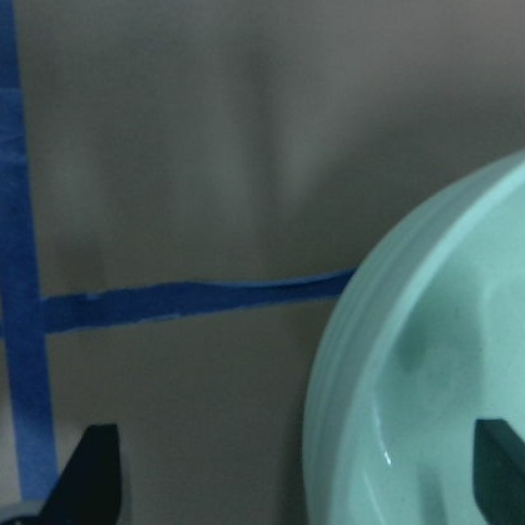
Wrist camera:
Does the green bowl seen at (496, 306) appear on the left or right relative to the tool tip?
right
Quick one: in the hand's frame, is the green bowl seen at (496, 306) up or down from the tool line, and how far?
30 millimetres up
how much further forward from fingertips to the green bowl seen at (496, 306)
24 millimetres
